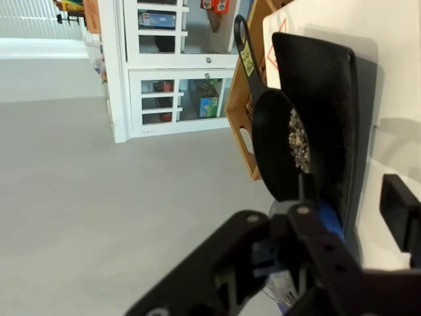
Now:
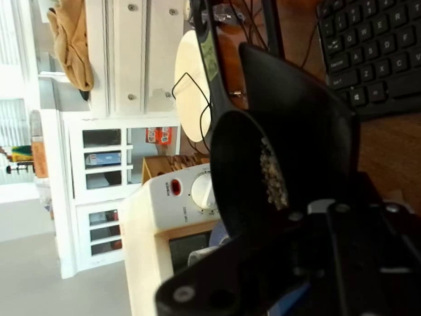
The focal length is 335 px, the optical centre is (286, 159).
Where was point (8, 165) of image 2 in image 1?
[58, 13]
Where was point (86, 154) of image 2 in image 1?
[139, 11]
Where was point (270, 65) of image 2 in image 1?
out of view
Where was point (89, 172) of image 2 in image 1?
[143, 33]
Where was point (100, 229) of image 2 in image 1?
[151, 98]
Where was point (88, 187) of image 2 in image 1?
[141, 51]
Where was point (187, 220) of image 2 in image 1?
out of view
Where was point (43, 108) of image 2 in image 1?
out of view
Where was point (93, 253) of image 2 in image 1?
[144, 122]
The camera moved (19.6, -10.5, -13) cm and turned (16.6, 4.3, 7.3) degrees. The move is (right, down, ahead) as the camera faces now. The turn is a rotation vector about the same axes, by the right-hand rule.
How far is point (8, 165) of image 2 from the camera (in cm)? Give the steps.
In image 1: (58, 13)
Lens distortion: small
With the camera's turn undone = (58, 13) rotated by (-16.6, -4.3, -7.3) degrees = (26, 144)
Shift in y = 144 − 165 = -21 px
Pixels from centre = 144 − 159 = -15 px
Depth = (focal length × move down − pixels from centre × move ahead) ÷ shift = (335 × (-10.5) − (-15) × (-13)) ÷ (-21) = (-3517.5 − 195) ÷ (-21) = -3712.5 ÷ (-21) = 176.8 cm
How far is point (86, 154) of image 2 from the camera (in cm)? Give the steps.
In image 1: (139, 11)
Lens distortion: small
With the camera's turn undone = (139, 11) rotated by (-16.6, -4.3, -7.3) degrees = (109, 133)
Shift in x = 109 − 86 = 23 px
Pixels from centre = 109 − 286 = -177 px
Depth = (focal length × move right − pixels from centre × move ahead) ÷ shift = (335 × 19.6 − (-177) × (-13)) ÷ 23 = (6566 − 2301) ÷ 23 = 4265 ÷ 23 = 185.4 cm
